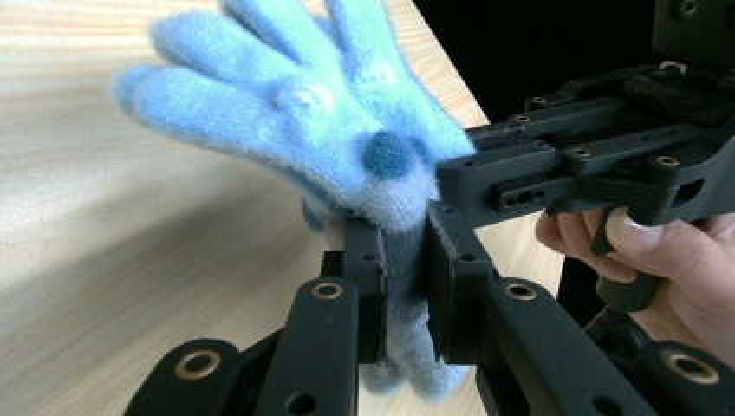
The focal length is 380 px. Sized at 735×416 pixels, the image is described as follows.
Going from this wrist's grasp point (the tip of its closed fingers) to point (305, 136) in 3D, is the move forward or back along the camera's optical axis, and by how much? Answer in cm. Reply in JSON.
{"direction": "back", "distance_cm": 3.2}

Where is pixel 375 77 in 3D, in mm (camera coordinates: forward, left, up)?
(94, -2, 33)

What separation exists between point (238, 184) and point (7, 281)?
85 millimetres

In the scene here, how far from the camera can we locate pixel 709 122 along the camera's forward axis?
12.5cm

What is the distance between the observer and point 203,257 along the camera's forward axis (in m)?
0.149

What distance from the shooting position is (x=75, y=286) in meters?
0.118

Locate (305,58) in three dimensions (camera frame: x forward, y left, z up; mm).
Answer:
(91, 15, 36)

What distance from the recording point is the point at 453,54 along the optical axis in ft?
1.607

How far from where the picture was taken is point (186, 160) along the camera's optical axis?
160 millimetres

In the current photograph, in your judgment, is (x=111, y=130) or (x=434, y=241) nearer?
(x=434, y=241)

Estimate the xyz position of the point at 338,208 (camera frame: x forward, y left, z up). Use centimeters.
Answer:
(9.0, 0.7, 0.0)

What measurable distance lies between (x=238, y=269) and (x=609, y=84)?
0.175 m

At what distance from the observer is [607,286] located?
0.194 m

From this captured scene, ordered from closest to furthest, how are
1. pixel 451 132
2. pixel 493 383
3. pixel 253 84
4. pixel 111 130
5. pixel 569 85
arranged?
pixel 493 383 → pixel 253 84 → pixel 451 132 → pixel 111 130 → pixel 569 85

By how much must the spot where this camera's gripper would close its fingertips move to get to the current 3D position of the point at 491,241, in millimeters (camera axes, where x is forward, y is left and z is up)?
(207, -96, -21)

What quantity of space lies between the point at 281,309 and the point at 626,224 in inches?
5.41

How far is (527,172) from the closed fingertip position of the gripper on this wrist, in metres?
0.047

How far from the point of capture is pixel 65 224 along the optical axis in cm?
12.2

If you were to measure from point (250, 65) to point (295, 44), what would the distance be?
0.013 metres

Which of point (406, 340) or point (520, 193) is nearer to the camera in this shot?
point (406, 340)

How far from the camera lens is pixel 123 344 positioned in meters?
0.120

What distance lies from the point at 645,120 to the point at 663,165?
0.153 ft

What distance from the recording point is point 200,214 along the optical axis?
15.5 cm

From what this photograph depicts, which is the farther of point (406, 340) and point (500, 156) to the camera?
point (500, 156)

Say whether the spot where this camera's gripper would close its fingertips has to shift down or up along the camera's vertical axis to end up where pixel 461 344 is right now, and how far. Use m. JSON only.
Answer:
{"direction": "down", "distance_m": 0.019}

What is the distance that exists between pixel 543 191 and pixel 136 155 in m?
0.151

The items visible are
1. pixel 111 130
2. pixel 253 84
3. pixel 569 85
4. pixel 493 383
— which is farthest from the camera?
pixel 569 85
